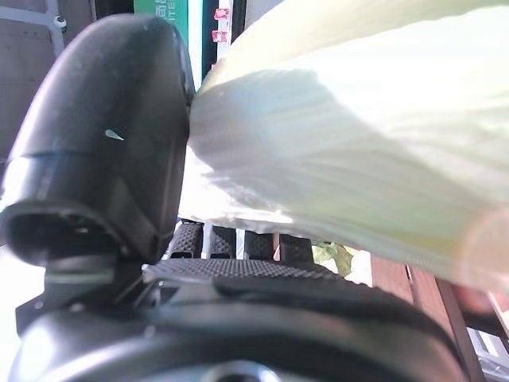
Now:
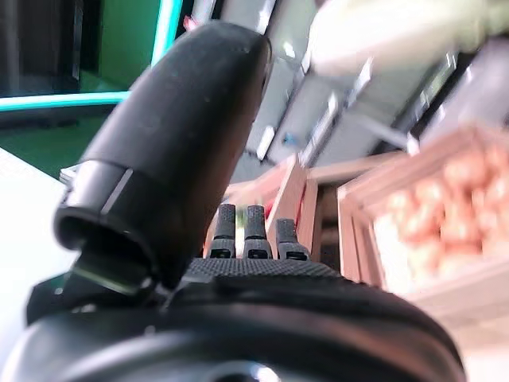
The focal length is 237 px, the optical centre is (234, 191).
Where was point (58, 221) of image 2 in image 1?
on the gripper
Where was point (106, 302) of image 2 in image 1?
on the gripper
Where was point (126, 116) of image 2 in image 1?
moved
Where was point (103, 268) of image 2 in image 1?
on the gripper
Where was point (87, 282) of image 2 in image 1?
on the gripper
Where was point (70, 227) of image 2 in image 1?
on the gripper
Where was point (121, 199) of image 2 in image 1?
on the gripper
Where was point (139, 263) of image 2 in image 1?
on the gripper
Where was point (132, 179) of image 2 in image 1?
on the gripper
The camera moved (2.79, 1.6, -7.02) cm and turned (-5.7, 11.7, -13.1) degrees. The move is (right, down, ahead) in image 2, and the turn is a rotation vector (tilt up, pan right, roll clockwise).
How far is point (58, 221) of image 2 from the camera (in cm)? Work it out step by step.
In image 1: it moves with the camera, so can't triangulate
Depth by eye ≈ 5.2 cm
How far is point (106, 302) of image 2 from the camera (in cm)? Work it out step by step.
In image 1: it moves with the camera, so can't triangulate
Depth by eye ≈ 5.0 cm
